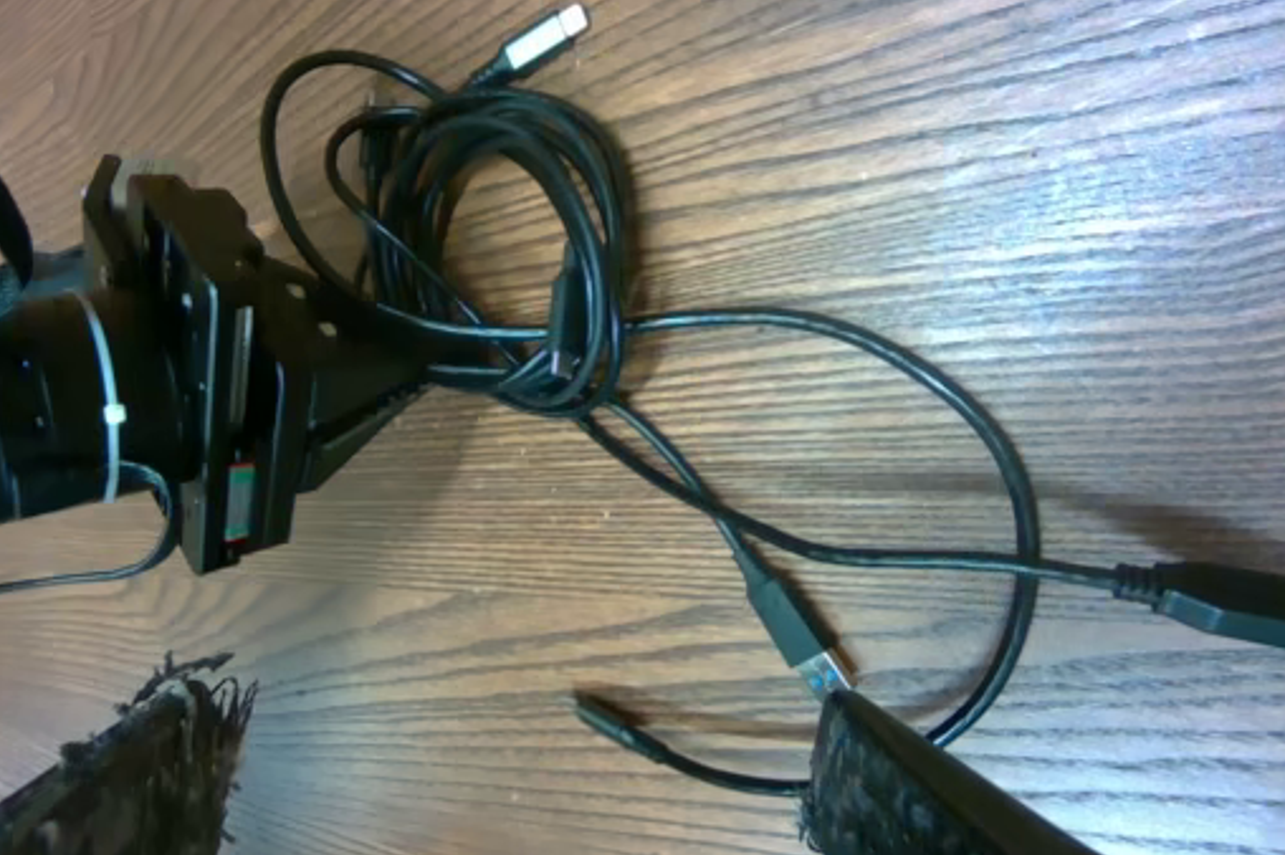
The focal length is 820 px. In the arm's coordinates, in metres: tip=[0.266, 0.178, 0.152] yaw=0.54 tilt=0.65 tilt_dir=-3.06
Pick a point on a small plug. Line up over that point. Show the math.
Small plug: at (1260, 608)
Spot straight below the gripper: (862, 479)
Error right in the image ≈ 0.082 m
Error up in the image ≈ -0.012 m
Image right, in the arm's axes = (cos(yaw), sin(yaw)) = (cos(0.54), sin(0.54)) = (0.858, 0.514)
Image up, in the arm's axes = (-sin(yaw), cos(yaw)) = (-0.514, 0.858)
Move = error right × image right + error up × image up = 0.082 × (0.858, 0.514) + (-0.012) × (-0.514, 0.858) = (0.077, 0.032) m
Goal = tip + move = (0.266, 0.178) + (0.077, 0.032) = (0.343, 0.210) m
Length of the move = √(0.077² + 0.032²) = 0.083 m
Lined up before moving (within 0.02 m)? 0.083 ≥ 0.02, so no
